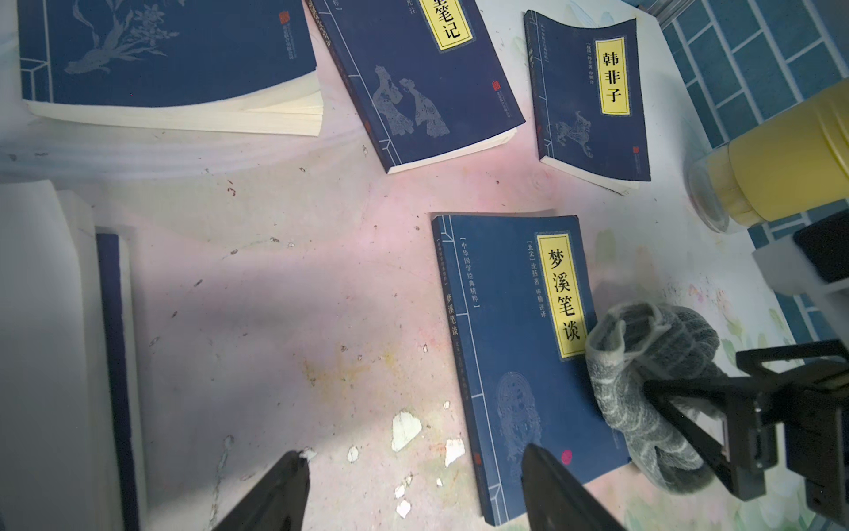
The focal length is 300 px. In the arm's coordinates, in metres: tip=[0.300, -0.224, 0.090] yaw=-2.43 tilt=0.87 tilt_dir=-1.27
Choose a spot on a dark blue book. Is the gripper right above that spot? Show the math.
Dark blue book: at (582, 61)
Where the gripper would land: (354, 425)
Gap right in the image ~ 0.226 m
Gap up in the image ~ 0.337 m
Image right, in the arm's axes = (cos(yaw), sin(yaw)) = (cos(-2.43), sin(-2.43)) = (-0.757, -0.653)
Image up, in the arm's axes = (-sin(yaw), cos(yaw)) = (0.653, -0.757)
Move = gap right * image right + gap up * image up = 0.226 * (-0.757, -0.653) + 0.337 * (0.653, -0.757) = (0.049, -0.403) m
Target = tip + move = (0.300, -0.224) + (0.049, -0.403) = (0.349, -0.627) m
Distance to move = sqrt(0.049**2 + (-0.403)**2) = 0.406 m
Lined up (within 0.02 m)? 0.406 >= 0.02, so no
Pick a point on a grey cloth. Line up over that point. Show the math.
Grey cloth: at (650, 341)
Where the gripper would land: (354, 425)
Gap right in the image ~ 0.215 m
Gap up in the image ~ 0.048 m
Image right, in the arm's axes = (cos(yaw), sin(yaw)) = (cos(-2.43), sin(-2.43)) = (-0.757, -0.653)
Image up, in the arm's axes = (-sin(yaw), cos(yaw)) = (0.653, -0.757)
Move = gap right * image right + gap up * image up = 0.215 * (-0.757, -0.653) + 0.048 * (0.653, -0.757) = (-0.131, -0.177) m
Target = tip + move = (0.300, -0.224) + (-0.131, -0.177) = (0.169, -0.401) m
Distance to move = sqrt((-0.131)**2 + (-0.177)**2) = 0.220 m
Already lined up (within 0.02 m)? 0.220 >= 0.02, so no
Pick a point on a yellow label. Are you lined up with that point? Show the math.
Yellow label: at (555, 248)
Where the gripper would land: (354, 425)
Gap right in the image ~ 0.152 m
Gap up in the image ~ 0.118 m
Image right, in the arm's axes = (cos(yaw), sin(yaw)) = (cos(-2.43), sin(-2.43)) = (-0.757, -0.653)
Image up, in the arm's axes = (-sin(yaw), cos(yaw)) = (0.653, -0.757)
Move = gap right * image right + gap up * image up = 0.152 * (-0.757, -0.653) + 0.118 * (0.653, -0.757) = (-0.038, -0.189) m
Target = tip + move = (0.300, -0.224) + (-0.038, -0.189) = (0.262, -0.413) m
Distance to move = sqrt((-0.038)**2 + (-0.189)**2) = 0.193 m
Lined up (within 0.02 m)? 0.193 >= 0.02, so no
